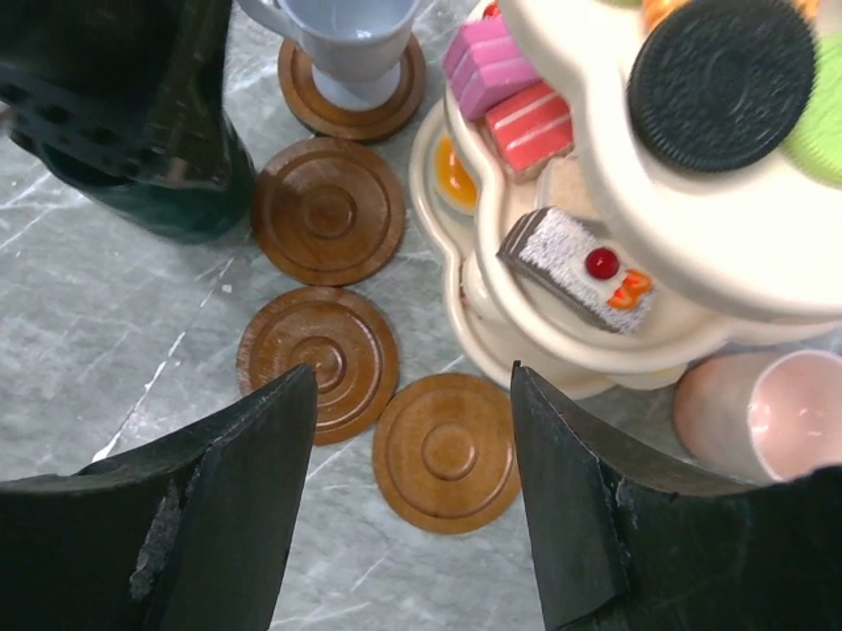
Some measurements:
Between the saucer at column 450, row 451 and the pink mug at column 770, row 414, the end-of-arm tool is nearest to the saucer.
